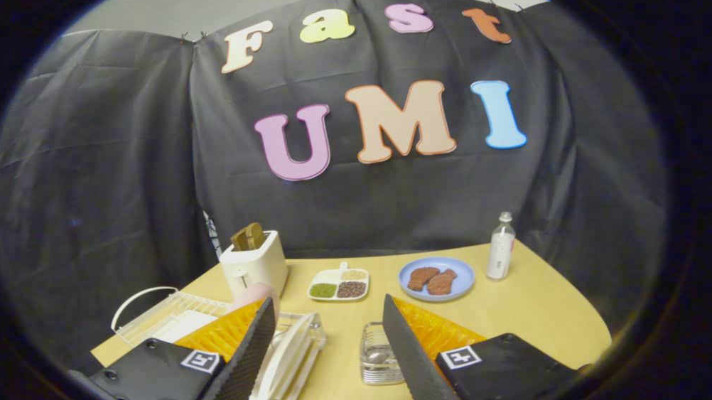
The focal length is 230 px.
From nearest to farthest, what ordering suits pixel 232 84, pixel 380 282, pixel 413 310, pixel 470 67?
pixel 413 310 < pixel 380 282 < pixel 470 67 < pixel 232 84

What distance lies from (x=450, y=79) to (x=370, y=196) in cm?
60.0

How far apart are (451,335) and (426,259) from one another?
0.580 meters

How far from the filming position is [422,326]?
0.102 meters

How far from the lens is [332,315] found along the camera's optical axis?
0.460m

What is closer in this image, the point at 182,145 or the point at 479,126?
the point at 479,126

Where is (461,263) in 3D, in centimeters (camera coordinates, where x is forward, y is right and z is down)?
(56.9, 29.2, 19.2)

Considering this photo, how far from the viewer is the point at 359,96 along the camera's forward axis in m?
0.774

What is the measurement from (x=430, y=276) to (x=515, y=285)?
0.240m

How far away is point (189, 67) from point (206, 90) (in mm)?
272

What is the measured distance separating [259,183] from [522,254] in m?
1.025

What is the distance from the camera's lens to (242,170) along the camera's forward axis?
2.949 feet

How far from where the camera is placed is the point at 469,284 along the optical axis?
47.2 cm

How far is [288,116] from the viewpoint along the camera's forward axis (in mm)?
832

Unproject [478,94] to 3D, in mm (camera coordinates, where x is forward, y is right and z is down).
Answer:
(690, 461, -446)

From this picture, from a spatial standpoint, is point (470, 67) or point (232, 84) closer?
point (470, 67)

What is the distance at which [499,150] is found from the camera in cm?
70.6

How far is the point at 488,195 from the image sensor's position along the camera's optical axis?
2.439 feet

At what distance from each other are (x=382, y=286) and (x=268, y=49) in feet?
3.784

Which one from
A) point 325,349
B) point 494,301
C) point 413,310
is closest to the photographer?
point 413,310

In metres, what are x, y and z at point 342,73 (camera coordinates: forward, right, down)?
(0.765, -0.040, -0.554)

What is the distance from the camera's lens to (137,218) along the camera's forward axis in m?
0.597

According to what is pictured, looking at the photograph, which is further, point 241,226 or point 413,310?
point 241,226
